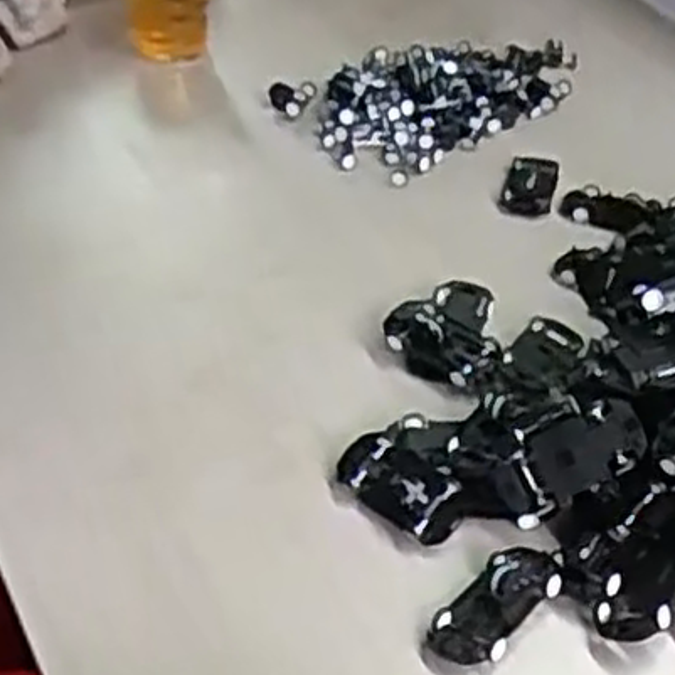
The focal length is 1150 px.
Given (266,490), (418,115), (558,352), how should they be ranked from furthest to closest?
(418,115) → (558,352) → (266,490)

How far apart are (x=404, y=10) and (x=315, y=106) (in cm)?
21.1

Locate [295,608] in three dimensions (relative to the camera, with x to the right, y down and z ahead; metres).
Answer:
(-0.017, 0.109, 0.457)

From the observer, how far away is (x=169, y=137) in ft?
2.48

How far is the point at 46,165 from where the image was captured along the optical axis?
0.75m

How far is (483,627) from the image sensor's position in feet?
1.41

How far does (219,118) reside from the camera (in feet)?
2.58

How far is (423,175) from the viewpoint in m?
0.71

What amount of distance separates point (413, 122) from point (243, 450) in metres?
0.29

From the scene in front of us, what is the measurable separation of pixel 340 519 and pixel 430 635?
0.243ft

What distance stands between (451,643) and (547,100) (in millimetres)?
451

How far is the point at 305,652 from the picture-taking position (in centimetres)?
44.3

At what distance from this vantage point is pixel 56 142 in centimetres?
74.8

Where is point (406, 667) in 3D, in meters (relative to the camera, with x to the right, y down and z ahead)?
(0.026, 0.127, 0.434)

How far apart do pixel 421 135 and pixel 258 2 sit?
25.6 centimetres

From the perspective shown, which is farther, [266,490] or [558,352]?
[558,352]

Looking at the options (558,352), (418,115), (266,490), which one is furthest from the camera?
(418,115)

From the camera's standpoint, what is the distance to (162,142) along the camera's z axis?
0.75m

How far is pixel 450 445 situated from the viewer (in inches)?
19.73

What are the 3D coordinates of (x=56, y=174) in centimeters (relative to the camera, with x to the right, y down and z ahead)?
(-16.8, -9.6, 75.0)

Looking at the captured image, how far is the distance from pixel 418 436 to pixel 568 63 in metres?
0.40
